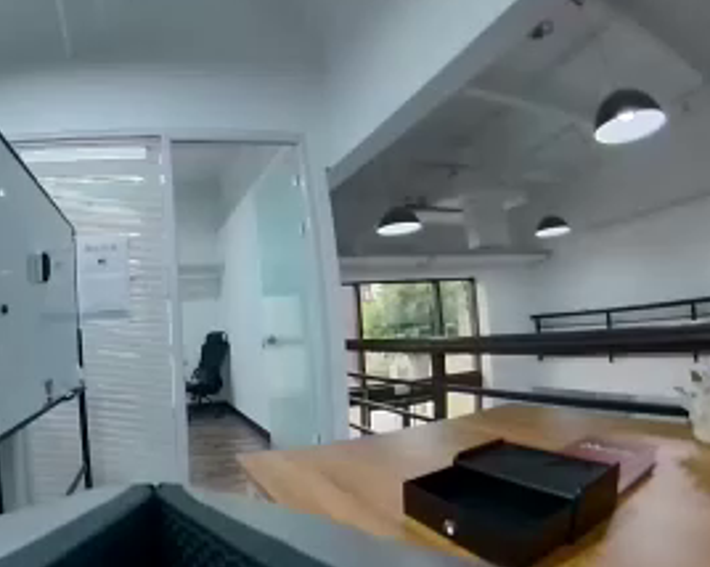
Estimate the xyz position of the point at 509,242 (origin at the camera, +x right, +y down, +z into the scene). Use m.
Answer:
(2.332, -0.597, 6.440)

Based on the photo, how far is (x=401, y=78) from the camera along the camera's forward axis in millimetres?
2163

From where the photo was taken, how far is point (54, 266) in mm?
1387

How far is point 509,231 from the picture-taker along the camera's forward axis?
646.0 centimetres

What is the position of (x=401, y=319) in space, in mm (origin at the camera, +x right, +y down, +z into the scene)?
(779, 589, 7124)

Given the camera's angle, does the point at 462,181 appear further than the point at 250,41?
Yes

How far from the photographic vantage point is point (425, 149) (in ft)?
17.778

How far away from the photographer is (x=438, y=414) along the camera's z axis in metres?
2.135

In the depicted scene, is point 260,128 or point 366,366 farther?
point 366,366

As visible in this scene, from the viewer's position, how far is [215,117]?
97.63 inches

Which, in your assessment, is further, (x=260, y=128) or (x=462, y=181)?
(x=462, y=181)

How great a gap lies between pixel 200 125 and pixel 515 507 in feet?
8.432

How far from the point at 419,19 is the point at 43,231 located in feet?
6.791

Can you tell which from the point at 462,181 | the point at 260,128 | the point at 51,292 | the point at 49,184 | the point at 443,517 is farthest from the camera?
the point at 462,181

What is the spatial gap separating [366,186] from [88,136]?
4.154 m

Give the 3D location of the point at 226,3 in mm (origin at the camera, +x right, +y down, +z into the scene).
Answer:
(-789, -2164, 2653)

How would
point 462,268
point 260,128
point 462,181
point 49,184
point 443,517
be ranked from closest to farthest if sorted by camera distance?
point 443,517 < point 49,184 < point 260,128 < point 462,181 < point 462,268

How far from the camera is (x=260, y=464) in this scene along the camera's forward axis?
91.8cm

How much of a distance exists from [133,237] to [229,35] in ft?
5.570

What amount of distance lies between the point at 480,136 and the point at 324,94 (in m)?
3.043

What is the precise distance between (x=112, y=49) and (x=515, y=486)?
10.112 feet

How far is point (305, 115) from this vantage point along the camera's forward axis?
9.250 ft

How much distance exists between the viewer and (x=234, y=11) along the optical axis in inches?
105.16
